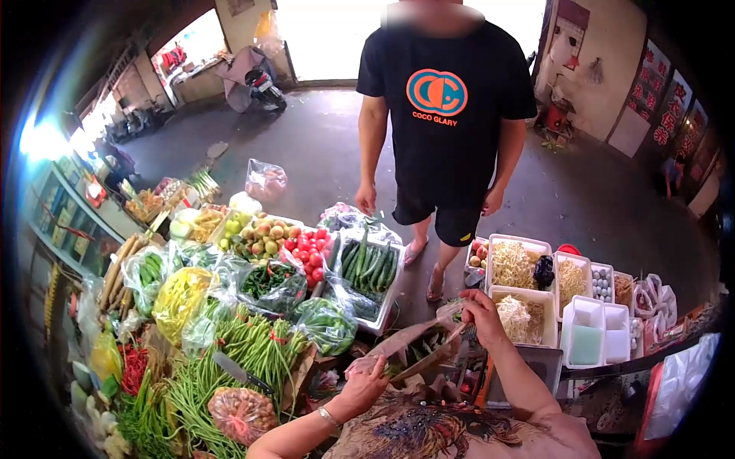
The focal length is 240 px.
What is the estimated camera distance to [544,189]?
1.84 metres

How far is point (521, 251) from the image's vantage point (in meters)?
1.01

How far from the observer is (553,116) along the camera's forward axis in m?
2.01

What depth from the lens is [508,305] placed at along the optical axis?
85.1 cm

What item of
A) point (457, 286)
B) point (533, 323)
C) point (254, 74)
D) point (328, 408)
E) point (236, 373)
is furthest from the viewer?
point (254, 74)

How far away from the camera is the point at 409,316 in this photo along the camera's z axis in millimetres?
1467

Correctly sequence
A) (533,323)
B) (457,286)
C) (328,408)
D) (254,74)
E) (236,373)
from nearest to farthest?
(328,408)
(236,373)
(533,323)
(457,286)
(254,74)

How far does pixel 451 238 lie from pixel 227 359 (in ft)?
3.42

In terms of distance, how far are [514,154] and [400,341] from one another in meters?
0.70

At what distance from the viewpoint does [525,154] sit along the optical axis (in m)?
1.98

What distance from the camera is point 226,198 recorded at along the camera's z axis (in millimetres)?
2095

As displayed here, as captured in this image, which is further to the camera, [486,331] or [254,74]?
[254,74]

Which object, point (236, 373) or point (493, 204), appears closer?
point (236, 373)

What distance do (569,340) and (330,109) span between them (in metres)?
3.17

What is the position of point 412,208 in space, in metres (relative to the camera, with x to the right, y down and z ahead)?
(0.148, -0.091, 0.972)

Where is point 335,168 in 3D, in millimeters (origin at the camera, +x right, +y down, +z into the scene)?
(-374, -562, 2077)

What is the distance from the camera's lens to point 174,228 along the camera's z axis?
1.36 meters

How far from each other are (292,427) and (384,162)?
5.793ft

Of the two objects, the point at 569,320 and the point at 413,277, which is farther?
the point at 413,277

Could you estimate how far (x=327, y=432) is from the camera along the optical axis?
31.0 centimetres

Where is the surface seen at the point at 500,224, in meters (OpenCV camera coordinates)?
(0.999, -0.044, 1.709)

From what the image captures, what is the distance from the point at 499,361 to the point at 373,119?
2.515 ft

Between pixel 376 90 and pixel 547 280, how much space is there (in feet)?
3.68
